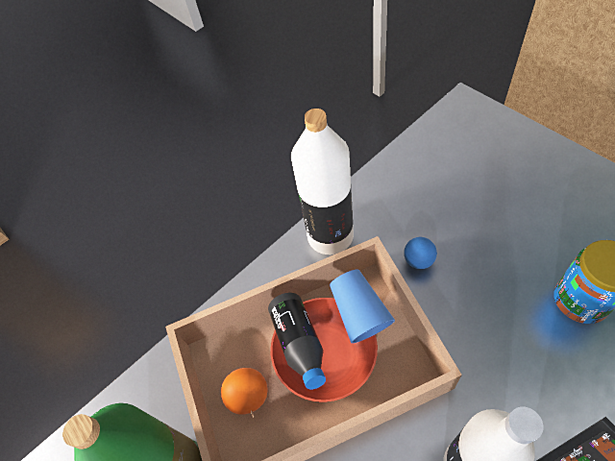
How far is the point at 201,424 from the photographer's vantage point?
2.325 ft

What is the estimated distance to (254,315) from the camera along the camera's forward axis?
86.3 centimetres

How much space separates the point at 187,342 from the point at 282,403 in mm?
194

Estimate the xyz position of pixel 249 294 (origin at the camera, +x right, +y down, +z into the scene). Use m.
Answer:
(-0.095, 0.105, 0.808)

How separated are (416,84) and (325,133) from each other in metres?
1.557

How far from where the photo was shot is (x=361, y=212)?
3.151ft

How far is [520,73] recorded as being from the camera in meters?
1.617

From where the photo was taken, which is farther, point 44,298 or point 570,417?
point 44,298

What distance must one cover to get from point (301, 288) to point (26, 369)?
47.99 inches

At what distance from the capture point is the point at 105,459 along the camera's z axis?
50.9cm

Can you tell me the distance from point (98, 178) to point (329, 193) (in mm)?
1542

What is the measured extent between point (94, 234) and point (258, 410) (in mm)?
1330

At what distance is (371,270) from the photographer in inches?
34.97

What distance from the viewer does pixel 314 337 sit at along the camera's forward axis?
2.364 ft

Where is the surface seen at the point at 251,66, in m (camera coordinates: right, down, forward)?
(-0.260, -0.757, 2.281)

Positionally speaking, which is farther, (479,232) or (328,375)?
(479,232)

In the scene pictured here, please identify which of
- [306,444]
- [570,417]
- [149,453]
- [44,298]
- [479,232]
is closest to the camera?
[149,453]

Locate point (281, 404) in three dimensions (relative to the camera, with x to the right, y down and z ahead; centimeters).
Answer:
(-4.2, 27.5, 77.9)

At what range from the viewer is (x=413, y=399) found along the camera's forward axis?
2.297ft

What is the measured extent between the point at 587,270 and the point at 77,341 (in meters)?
1.517

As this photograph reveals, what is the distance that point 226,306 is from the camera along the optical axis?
2.628ft

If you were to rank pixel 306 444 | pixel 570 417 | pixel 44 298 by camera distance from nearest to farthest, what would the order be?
pixel 306 444, pixel 570 417, pixel 44 298

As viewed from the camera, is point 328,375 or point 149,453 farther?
point 328,375
